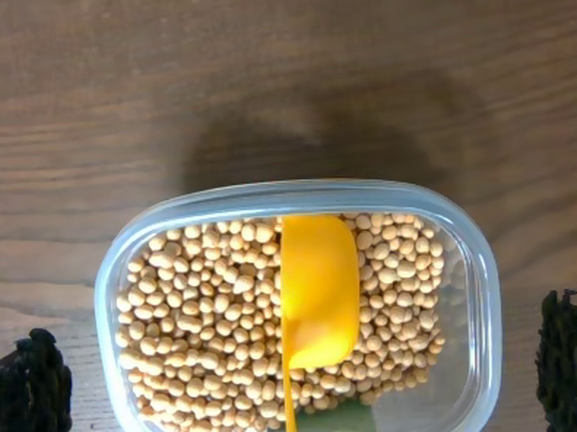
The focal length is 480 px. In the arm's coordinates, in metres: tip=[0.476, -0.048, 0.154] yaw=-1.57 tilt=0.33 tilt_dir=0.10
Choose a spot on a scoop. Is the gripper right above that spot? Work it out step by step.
Scoop: pixel (320, 279)
Where the gripper would land: (294, 250)
Offset right in the image ≈ 0.011 m
Offset up in the image ≈ -0.012 m
Image right, in the arm's axes = (cos(yaw), sin(yaw)) = (cos(-1.57), sin(-1.57)) = (0.001, -1.000)
Image up, in the arm's axes = (-sin(yaw), cos(yaw)) = (1.000, 0.001)
Move = offset right · image right + offset up · image up = 0.011 · (0.001, -1.000) + (-0.012) · (1.000, 0.001) = (-0.012, -0.011) m
Target = tip + move = (0.476, -0.048) + (-0.012, -0.011) = (0.464, -0.059) m
Distance to move = √((-0.012)² + (-0.011)²) = 0.016 m
Lined up (within 0.02 m)? 0.016 < 0.02, so yes
